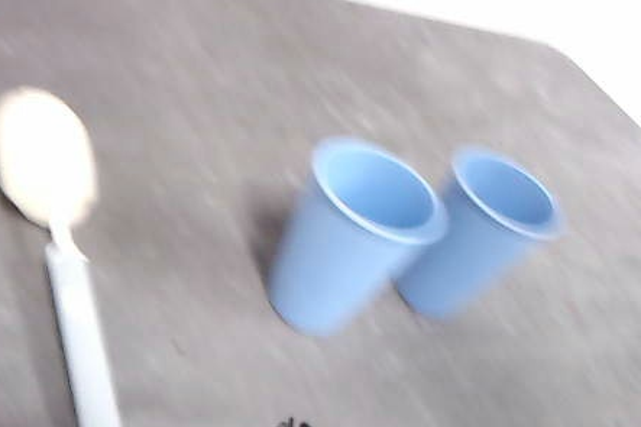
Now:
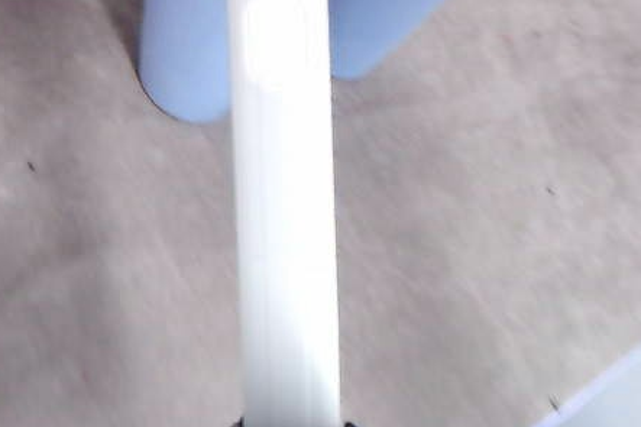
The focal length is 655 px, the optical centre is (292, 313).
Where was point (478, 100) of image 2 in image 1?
[547, 348]
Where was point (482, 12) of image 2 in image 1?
[546, 283]
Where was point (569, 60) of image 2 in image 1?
[627, 328]
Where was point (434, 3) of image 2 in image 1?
[511, 259]
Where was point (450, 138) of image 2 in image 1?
[525, 374]
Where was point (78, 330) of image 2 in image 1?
out of view
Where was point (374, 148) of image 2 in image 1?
[457, 373]
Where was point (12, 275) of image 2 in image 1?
out of view
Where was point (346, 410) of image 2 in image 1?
out of view
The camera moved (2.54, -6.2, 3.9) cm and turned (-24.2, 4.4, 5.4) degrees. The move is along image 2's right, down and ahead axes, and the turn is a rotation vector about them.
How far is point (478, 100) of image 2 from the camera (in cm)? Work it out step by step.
In image 1: (547, 348)
Lens distortion: small
Corrected for the turn = (547, 348) rotated by (24.2, -4.4, -5.4) degrees = (496, 39)
Shift in y = 39 - 100 = -61 px
Pixels from centre = 39 - 313 = -274 px
Depth = (focal length * move down - pixels from centre * move ahead) / shift = (655 * (-6.2) - (-274) * 3.9) / (-61) = (-4061 - (-1068.6)) / (-61) = -2992.4 / (-61) = 49.1 cm
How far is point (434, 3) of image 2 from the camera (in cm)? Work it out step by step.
In image 1: (511, 259)
Lens distortion: small
Corrected for the turn = (511, 259) rotated by (24.2, -4.4, -5.4) degrees = (462, -65)
Shift in y = -65 - 3 = -68 px
Pixels from centre = -65 - 313 = -378 px
Depth = (focal length * move down - pixels from centre * move ahead) / shift = (655 * (-6.2) - (-378) * 3.9) / (-68) = (-4061 - (-1474.2)) / (-68) = -2586.8 / (-68) = 38.0 cm
